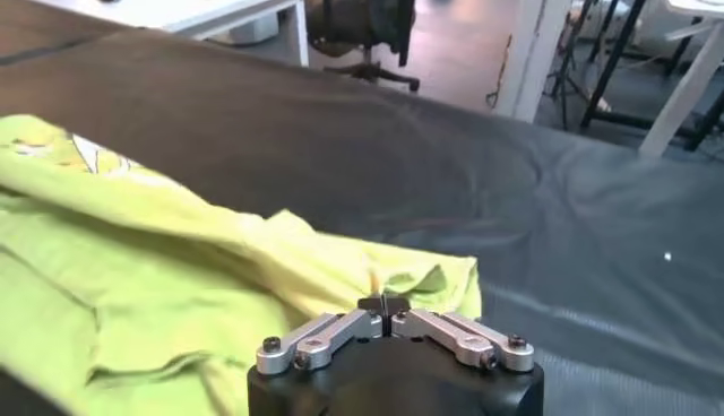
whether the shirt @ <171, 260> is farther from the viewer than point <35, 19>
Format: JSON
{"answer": false}
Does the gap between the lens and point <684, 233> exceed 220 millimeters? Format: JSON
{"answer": true}
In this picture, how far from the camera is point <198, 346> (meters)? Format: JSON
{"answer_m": 0.261}
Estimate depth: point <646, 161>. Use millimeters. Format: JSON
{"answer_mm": 432}
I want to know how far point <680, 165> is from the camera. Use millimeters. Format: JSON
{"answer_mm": 428}
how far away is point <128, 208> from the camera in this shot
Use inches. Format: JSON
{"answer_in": 12.0}
